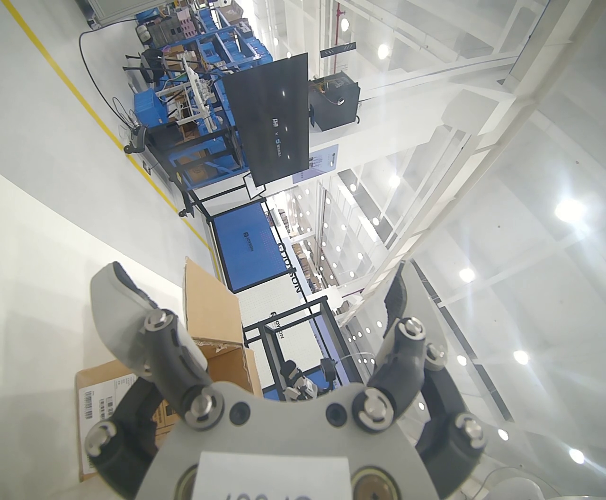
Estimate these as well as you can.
> How far back from the lens is the large dark screen located at (274,123)? A rough figure will do. Answer in a sentence.
I'd say 2.5 m.
> Estimate the depth separation of point (241,183) relative to point (164,130). A rough figure will do. Tell me briefly.
1.4 m, approximately.
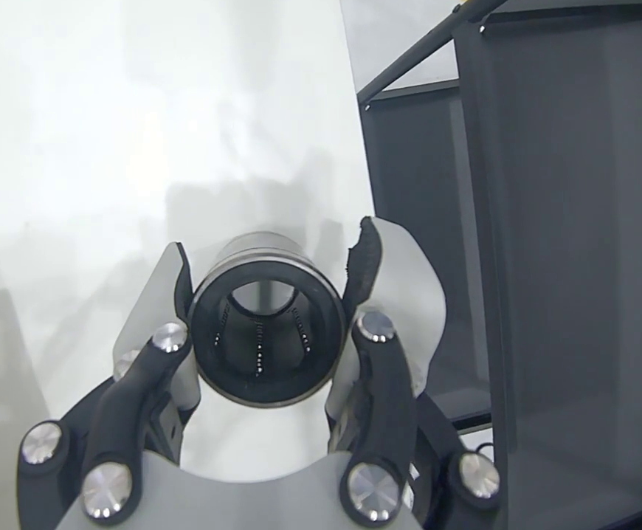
> How far back from the lens is point (364,94)? A rough figure will do. Answer in a sentence.
I'd say 0.7 m.
> Estimate the depth separation of point (611,51) relative to the metal sleeve located at (269,345). A rough figure will do. Tell me briefly.
0.3 m, approximately.
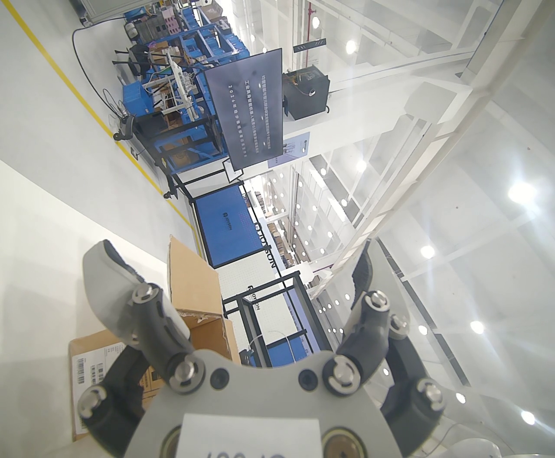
> How far back from the lens is the box located at (196,278)? A rough figure will do. Answer in a sentence.
I'd say 0.4 m.
> Estimate the depth separation of point (392,153) relative to point (416,40). A rough figure will do. Tell me briefly.
1.2 m, approximately.
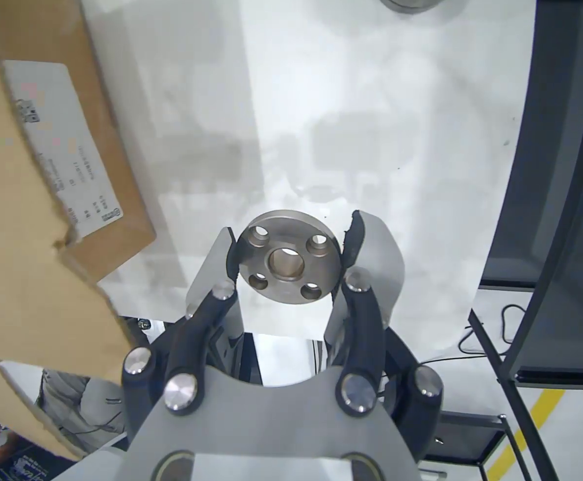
> How far back from the lens is point (419,186)? A rough figure will do. Answer in a sentence.
I'd say 0.2 m.
